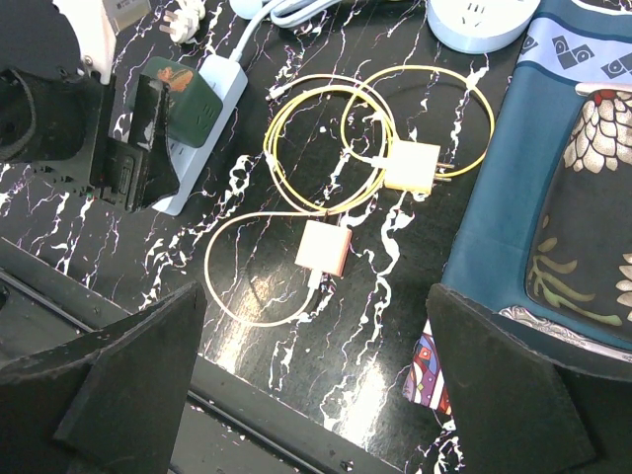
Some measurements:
Which one is deeper in the image, pixel <94, 215> or pixel <548, 450>? Format: JSON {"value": "pixel <94, 215>"}
For the log: distance between pixel <548, 450> and pixel <115, 179>? [inches] Format: JSON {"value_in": 11.8}
Calculate the distance from pixel <94, 215> to pixel <351, 342>. [inches] Format: JSON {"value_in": 12.6}
Depth to pixel <356, 150>, please. [inches] Format: JSON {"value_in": 15.1}
pixel <351, 342> or pixel <115, 179> nearer to camera
Format: JSON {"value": "pixel <115, 179>"}
